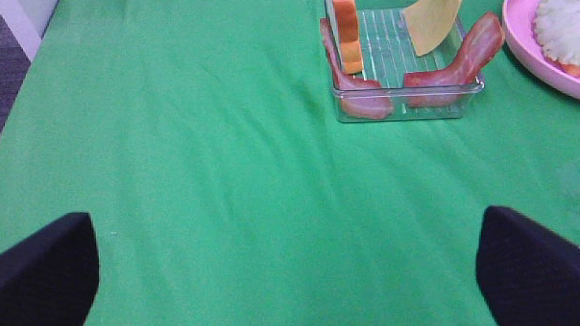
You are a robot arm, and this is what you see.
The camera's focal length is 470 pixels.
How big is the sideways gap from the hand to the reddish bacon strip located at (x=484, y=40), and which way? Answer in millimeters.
178 mm right
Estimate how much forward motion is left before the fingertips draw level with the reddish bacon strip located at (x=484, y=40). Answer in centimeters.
31.2 cm
